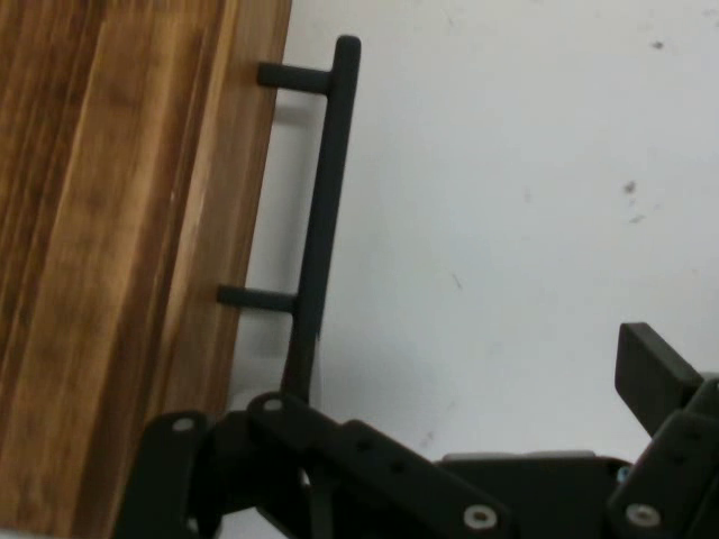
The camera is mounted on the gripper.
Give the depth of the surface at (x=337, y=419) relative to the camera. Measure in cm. 40
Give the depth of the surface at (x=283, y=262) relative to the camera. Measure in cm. 42
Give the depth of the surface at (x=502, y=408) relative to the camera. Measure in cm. 39
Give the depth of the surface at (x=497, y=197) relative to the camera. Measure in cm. 42
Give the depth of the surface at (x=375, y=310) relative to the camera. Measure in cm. 41
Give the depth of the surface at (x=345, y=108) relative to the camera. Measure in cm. 36
